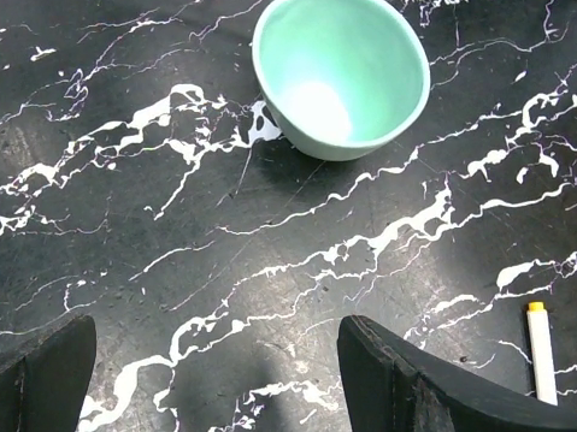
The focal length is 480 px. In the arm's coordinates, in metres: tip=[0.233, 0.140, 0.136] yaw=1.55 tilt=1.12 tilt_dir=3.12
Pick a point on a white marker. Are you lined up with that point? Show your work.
White marker: pixel (542, 350)
Going straight down, the gripper lands at: (220, 351)
Error right in the picture ≈ 0.181 m
Error up in the picture ≈ -0.002 m
Picture right, in the arm's axes = (cos(yaw), sin(yaw)) = (cos(1.55), sin(1.55)) = (0.021, 1.000)
Picture up, in the arm's axes = (-sin(yaw), cos(yaw)) = (-1.000, 0.021)
Move = error right × picture right + error up × picture up = 0.181 × (0.021, 1.000) + (-0.002) × (-1.000, 0.021) = (0.006, 0.181) m
Goal = tip + move = (0.233, 0.140) + (0.006, 0.181) = (0.239, 0.321) m
Distance to move = √(0.006² + 0.181²) = 0.181 m
Lined up (within 0.02 m)? 0.181 ≥ 0.02, so no
